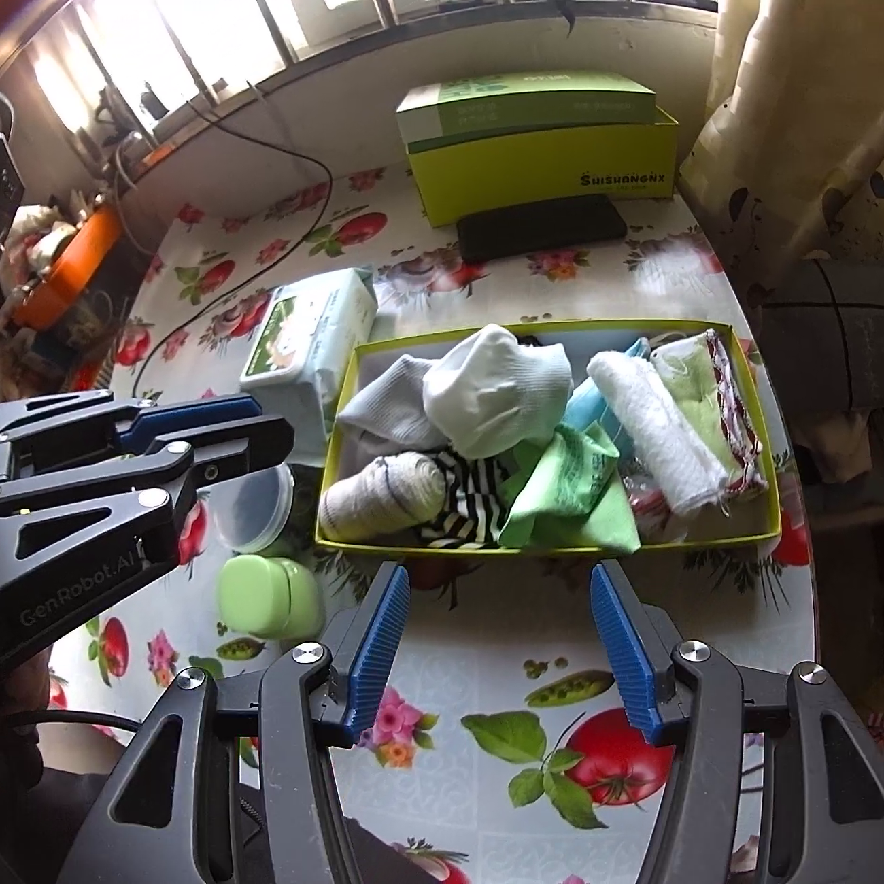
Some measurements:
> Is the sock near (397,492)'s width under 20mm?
no
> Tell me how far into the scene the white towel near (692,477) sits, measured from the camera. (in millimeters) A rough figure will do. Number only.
190
